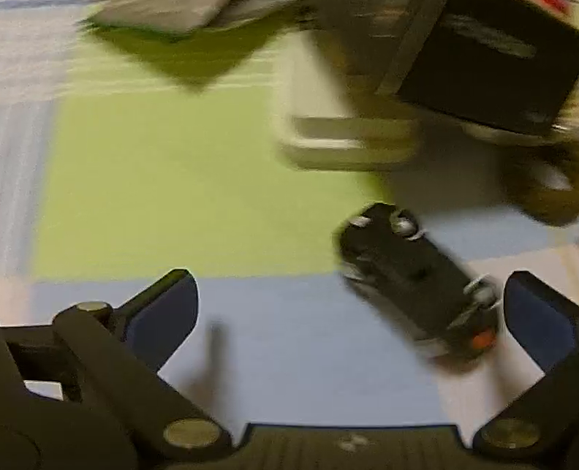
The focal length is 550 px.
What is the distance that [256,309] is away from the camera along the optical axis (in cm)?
20.0

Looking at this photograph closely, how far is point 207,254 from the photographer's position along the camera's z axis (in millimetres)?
211

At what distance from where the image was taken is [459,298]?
0.18 metres

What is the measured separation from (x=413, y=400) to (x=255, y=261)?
78mm

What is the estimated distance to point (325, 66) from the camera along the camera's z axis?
22.2 centimetres

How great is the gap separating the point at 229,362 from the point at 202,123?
0.11 meters

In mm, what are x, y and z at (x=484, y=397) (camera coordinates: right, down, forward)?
(69, 61, 186)

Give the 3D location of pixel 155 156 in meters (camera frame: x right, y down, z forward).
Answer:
(-0.059, -0.033, 0.232)

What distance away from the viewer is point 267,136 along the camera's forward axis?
0.24 m

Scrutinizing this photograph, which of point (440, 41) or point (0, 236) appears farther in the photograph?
point (0, 236)

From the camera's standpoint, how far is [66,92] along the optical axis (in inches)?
9.70

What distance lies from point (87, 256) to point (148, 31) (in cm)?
10.8

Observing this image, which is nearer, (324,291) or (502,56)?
(502,56)

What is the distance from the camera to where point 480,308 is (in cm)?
17.7

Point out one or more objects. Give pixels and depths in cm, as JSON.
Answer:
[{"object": "toy car", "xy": [416, 278], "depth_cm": 18.5}]

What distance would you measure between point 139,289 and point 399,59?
4.94 inches

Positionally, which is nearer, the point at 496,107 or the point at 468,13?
the point at 468,13

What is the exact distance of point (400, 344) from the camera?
0.20 m
